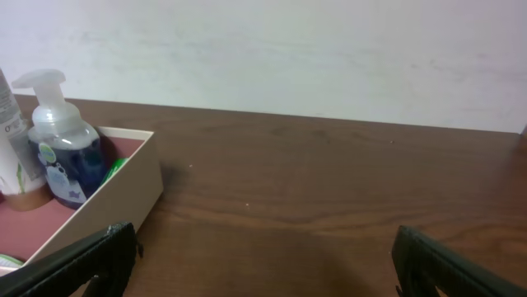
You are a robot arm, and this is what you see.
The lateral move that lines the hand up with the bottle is 20.5 centimeters left.
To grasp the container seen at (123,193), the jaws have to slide left.
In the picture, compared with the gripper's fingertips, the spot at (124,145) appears higher.
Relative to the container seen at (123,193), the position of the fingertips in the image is lower.
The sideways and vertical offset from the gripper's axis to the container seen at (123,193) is 13.9 centimeters left and 8.2 centimeters down.
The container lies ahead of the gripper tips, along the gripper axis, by 15.1 centimeters.
